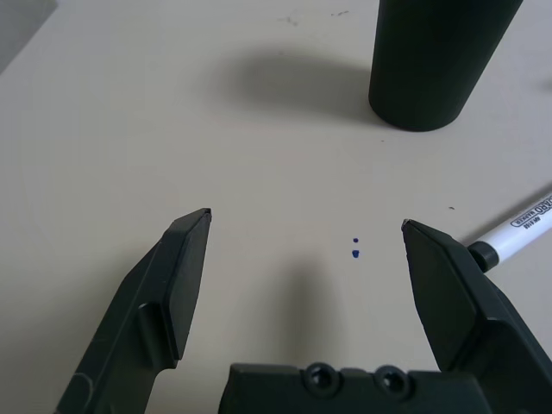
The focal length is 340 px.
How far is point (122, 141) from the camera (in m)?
0.24
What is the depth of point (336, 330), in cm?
15.3
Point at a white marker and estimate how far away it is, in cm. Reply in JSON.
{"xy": [504, 241], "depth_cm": 15.7}
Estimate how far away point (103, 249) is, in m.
0.20
